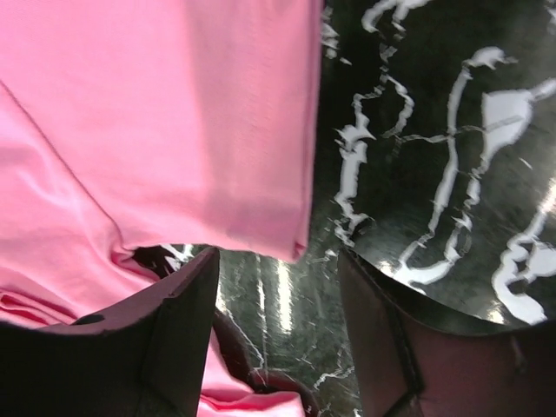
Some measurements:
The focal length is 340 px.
Give me the depth of the point at (277, 226).
15.5 cm

5 cm: is the point at (453, 16) farther than that from the camera?
yep

The point at (275, 82) and the point at (279, 227): distance?
6.3 cm

Please tell me whether the point at (384, 200) or the point at (158, 160) is farther from the camera.
the point at (158, 160)

Work out how far the point at (76, 240) is from the camera's viewpoint.
19.9 cm

